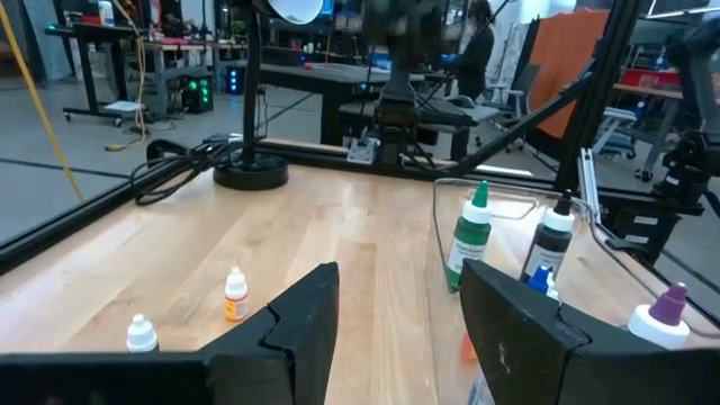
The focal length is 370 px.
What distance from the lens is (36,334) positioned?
0.287m

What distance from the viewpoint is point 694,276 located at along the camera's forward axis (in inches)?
87.83

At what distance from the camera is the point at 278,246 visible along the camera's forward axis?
17.73 inches

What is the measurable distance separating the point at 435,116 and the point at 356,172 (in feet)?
1.257

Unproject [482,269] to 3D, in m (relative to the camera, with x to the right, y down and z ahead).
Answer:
(0.031, 0.017, 0.095)

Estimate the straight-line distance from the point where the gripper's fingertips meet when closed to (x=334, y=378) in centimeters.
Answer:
21.2

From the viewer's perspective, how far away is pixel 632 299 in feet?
1.401

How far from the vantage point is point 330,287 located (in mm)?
86

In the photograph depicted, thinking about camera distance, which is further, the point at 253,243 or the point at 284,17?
the point at 284,17

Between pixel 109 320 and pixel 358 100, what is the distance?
951 millimetres

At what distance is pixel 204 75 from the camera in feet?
13.635

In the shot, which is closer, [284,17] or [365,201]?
[284,17]

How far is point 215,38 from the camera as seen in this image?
4.146 metres

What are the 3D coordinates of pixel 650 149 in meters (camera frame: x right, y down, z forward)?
(3.222, -0.641, 4.029)

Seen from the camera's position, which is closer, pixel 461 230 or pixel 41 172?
pixel 461 230

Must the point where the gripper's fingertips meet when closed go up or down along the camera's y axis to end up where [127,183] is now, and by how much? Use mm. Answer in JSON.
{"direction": "up", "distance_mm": 51}

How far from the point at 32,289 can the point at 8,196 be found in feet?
8.654

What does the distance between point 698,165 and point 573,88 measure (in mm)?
326

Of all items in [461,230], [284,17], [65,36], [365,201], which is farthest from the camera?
[65,36]

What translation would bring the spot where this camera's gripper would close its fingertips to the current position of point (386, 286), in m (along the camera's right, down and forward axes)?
(0.016, 0.069, 0.291)

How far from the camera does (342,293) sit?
382 millimetres

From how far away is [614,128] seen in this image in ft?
13.073

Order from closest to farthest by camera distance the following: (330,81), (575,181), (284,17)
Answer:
(284,17), (575,181), (330,81)

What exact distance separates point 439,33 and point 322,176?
346 mm

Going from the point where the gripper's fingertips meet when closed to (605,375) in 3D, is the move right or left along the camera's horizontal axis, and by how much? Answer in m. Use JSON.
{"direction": "right", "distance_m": 0.024}

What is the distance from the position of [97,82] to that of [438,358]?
4.926 m

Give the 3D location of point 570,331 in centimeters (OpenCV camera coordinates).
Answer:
(3.6, 2.2, 6.3)
